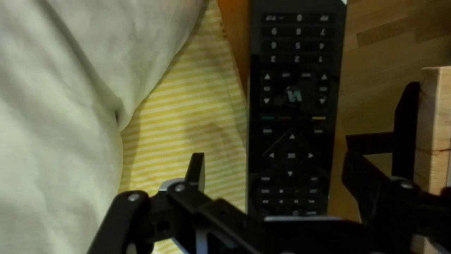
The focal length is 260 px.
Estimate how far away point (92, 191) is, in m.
0.235
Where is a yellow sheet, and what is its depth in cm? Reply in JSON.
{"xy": [188, 120], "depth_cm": 28.6}
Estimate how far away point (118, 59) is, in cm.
19.5
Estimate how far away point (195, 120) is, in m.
0.287
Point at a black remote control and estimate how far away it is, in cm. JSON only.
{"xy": [296, 26], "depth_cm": 15.0}
